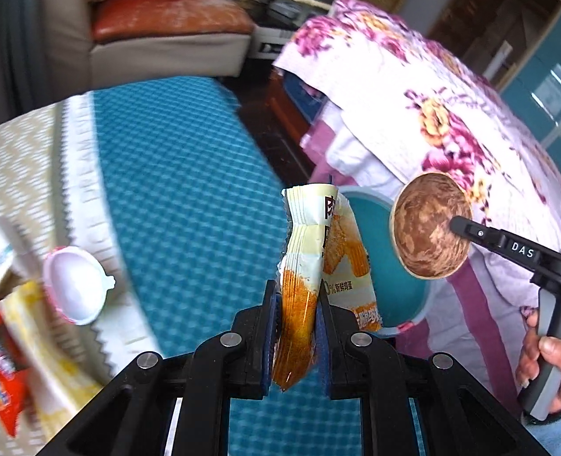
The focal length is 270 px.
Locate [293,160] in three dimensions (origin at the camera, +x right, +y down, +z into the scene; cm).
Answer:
(5.2, -27.0, 105.4)

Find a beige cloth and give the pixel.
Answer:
(7, 165)

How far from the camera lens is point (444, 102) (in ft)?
1.551

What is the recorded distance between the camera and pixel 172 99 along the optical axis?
0.320 metres

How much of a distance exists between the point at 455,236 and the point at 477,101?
2.561 ft

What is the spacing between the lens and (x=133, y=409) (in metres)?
0.047

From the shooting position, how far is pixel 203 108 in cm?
32.7

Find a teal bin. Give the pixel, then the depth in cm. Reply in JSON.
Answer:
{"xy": [397, 288], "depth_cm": 44.3}

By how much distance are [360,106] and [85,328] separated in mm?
574

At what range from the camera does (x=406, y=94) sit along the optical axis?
449 millimetres

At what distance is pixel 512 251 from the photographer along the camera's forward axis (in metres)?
0.133

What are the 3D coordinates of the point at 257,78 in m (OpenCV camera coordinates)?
(-0.130, -0.808, 1.307)

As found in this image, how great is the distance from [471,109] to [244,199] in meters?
0.601

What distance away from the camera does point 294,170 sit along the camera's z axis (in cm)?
102.5

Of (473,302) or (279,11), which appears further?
(279,11)

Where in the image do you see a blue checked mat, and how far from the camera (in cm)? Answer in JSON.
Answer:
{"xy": [178, 183], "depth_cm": 25.7}

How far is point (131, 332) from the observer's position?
0.575 ft

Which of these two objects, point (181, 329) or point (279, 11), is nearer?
point (181, 329)

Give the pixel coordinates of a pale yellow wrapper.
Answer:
(51, 358)

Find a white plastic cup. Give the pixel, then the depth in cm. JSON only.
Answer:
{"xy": [75, 283], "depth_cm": 16.6}

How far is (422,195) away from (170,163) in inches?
10.08

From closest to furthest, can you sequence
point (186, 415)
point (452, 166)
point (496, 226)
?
point (186, 415)
point (496, 226)
point (452, 166)
